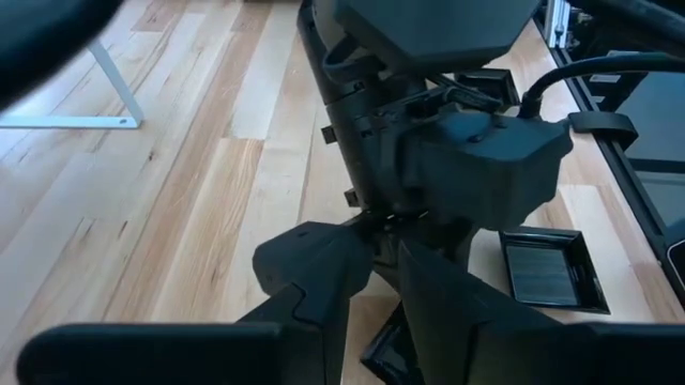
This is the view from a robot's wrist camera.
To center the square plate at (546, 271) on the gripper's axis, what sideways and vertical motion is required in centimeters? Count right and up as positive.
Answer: (13.6, -8.1)
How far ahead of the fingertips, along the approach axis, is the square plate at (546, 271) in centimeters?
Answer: 12.0
